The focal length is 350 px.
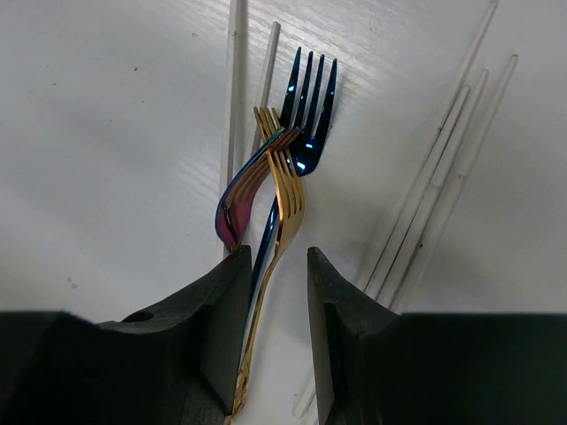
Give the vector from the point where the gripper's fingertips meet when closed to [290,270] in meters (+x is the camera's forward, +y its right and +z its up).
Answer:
(0.038, 0.005, -0.013)

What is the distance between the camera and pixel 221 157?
0.584ft

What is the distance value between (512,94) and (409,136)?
0.042 meters

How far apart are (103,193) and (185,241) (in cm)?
5.8

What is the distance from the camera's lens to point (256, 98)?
0.165 meters

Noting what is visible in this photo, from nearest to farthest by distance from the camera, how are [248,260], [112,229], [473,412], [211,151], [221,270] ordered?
[473,412] → [221,270] → [248,260] → [211,151] → [112,229]

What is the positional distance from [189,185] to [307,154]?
0.069 metres

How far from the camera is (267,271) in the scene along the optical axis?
0.174 meters

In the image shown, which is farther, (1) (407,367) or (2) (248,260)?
(2) (248,260)

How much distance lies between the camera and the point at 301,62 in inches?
6.14

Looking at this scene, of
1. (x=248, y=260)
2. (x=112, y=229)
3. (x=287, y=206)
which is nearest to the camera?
(x=248, y=260)

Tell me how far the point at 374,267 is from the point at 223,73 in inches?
4.74

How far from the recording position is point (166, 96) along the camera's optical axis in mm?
176

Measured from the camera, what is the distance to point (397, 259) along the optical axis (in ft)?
0.560

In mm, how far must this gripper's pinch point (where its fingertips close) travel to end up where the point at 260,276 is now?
46

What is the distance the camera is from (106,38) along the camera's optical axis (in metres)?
0.175

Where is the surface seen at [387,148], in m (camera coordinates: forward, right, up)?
(0.157, 0.044, 0.028)

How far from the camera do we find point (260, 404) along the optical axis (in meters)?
0.220

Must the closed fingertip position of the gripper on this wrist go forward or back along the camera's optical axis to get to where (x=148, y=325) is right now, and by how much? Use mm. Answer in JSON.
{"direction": "back", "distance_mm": 82}

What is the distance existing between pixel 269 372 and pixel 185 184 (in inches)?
4.83

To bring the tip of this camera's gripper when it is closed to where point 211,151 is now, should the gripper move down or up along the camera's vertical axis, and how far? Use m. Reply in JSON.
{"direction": "up", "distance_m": 0.049}

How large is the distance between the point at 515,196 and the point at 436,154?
38 millimetres

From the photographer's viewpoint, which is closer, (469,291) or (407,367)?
(407,367)

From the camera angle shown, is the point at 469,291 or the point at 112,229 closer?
the point at 469,291

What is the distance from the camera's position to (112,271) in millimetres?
219

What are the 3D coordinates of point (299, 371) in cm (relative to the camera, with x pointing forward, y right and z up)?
(20.5, 0.5, -9.5)

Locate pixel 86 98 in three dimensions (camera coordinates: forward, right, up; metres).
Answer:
(0.188, -0.112, 0.061)
